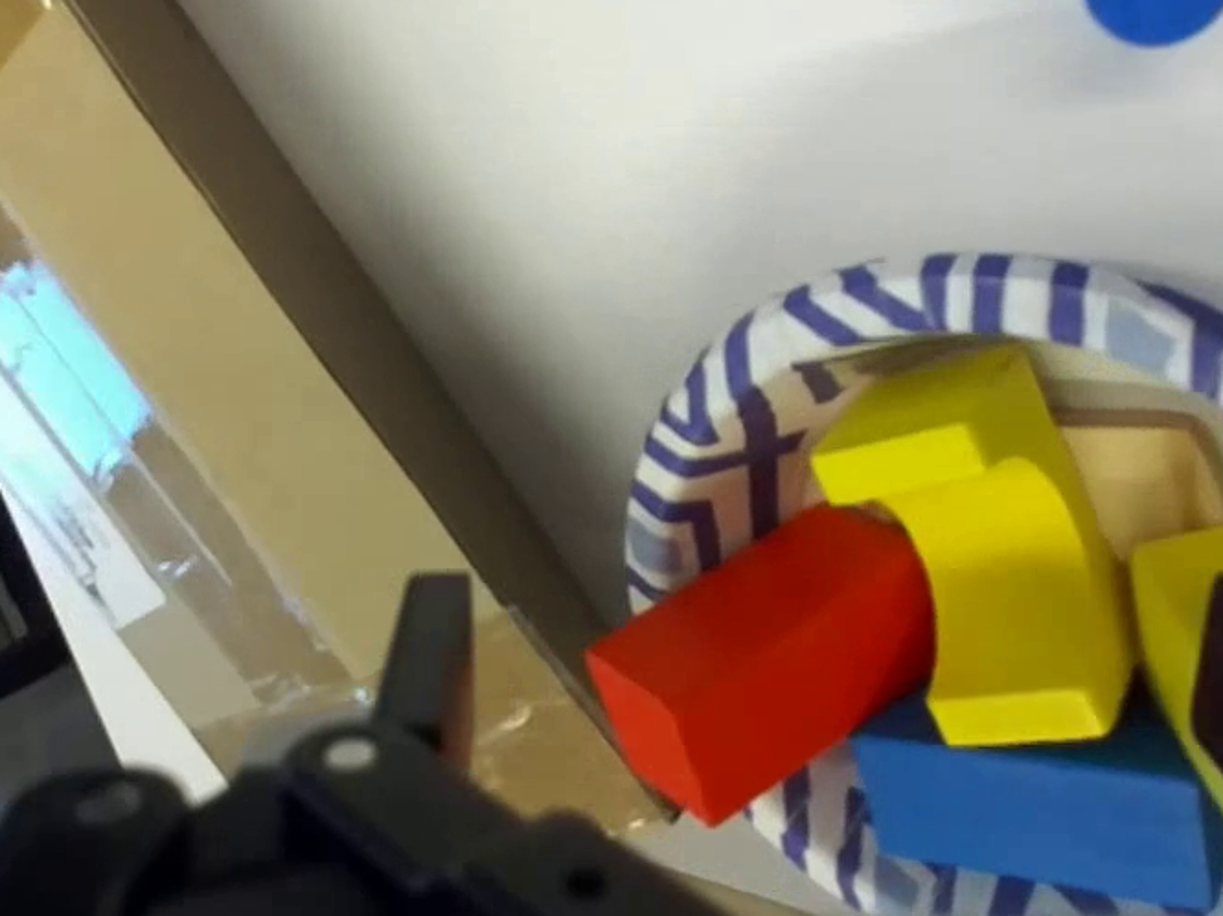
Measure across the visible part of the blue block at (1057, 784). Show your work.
True span: about 6.2 cm
Endpoints: (849, 749), (1217, 811)
Span in the image = sqrt((1217 - 849)^2 + (811 - 749)^2) = 373 px
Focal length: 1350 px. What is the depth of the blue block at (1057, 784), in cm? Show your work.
Depth = focal length * true span / span in the image = 1350 * 6.2 / 373 = 22.4 cm
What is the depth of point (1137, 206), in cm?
22.0
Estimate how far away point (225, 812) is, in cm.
11.5
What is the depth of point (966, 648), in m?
0.232
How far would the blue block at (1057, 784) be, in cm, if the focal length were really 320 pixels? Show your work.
Depth = focal length * true span / span in the image = 320 * 6.2 / 373 = 5.3 cm
